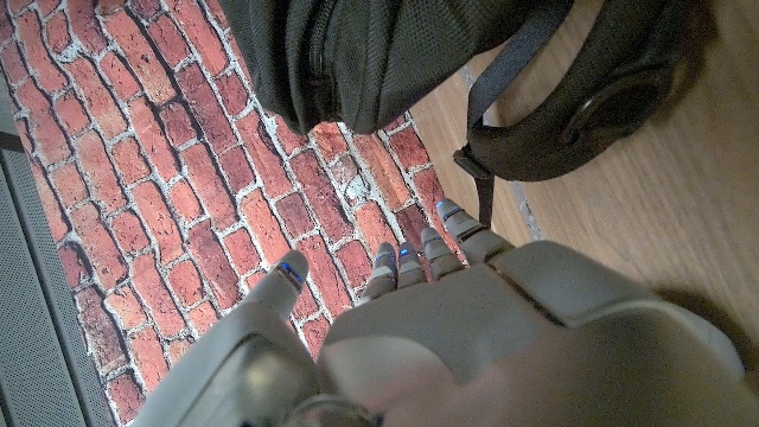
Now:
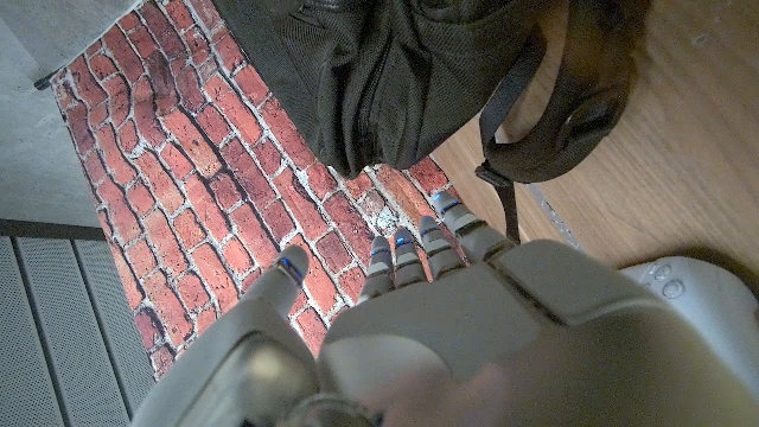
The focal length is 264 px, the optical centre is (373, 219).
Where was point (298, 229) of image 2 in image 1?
[258, 183]
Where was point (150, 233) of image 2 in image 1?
[81, 157]
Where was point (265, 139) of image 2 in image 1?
[230, 71]
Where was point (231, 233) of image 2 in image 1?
[181, 174]
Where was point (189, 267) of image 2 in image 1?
[127, 204]
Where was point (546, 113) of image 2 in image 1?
[556, 91]
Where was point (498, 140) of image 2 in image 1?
[486, 122]
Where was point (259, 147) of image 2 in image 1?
[222, 80]
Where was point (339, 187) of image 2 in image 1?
[310, 145]
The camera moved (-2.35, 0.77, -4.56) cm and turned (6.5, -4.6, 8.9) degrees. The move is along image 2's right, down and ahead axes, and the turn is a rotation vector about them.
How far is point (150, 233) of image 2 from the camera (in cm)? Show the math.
Match in image 1: (81, 157)
Lens distortion: small
Without the rotation = (81, 157) rotated by (-6.5, 4.6, -8.9) degrees = (124, 231)
Parallax in x = 124 - 150 = -26 px
Pixels from centre = 124 - 373 = -249 px
Depth = (focal length · move right - pixels from centre · move ahead) / parallax = (264 · (-2.35) - (-249) · (-4.56)) / (-26) = (-620.4 - 1135.44) / (-26) = -1755.84 / (-26) = 67.5 cm
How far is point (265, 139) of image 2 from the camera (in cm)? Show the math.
Match in image 1: (230, 71)
Lens distortion: small, but non-square pixels can throw off triangulation
Depth ≈ 66.9 cm
